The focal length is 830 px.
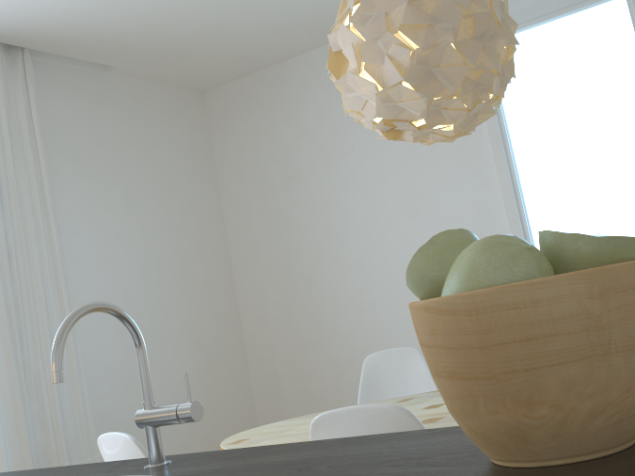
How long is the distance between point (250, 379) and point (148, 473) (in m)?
4.35

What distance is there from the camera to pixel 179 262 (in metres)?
4.99

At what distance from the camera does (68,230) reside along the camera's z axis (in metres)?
4.33

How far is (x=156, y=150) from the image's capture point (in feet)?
16.4

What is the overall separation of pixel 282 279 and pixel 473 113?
272 cm

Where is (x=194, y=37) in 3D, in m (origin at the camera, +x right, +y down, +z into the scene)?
(-0.67, -1.09, 4.47)

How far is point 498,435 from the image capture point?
66cm

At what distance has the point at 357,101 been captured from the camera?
8.75 feet

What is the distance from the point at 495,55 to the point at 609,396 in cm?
206

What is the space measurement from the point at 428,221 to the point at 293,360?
124 centimetres

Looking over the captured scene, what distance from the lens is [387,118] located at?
2613 mm

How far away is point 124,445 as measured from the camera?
223cm

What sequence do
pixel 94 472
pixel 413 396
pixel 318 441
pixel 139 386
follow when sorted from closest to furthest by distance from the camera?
1. pixel 318 441
2. pixel 94 472
3. pixel 413 396
4. pixel 139 386

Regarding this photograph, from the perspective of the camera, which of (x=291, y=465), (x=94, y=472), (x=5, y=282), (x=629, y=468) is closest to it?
(x=629, y=468)

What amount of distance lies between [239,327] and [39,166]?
1731 mm

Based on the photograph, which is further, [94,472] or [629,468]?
[94,472]

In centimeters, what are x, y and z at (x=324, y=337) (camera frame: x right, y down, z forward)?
(4, 59, 503)

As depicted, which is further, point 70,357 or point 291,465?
point 70,357

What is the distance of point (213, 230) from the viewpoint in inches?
209

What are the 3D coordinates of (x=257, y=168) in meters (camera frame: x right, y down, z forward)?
(-0.38, -0.44, 5.28)

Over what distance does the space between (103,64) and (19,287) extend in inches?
55.7

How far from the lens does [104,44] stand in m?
4.35
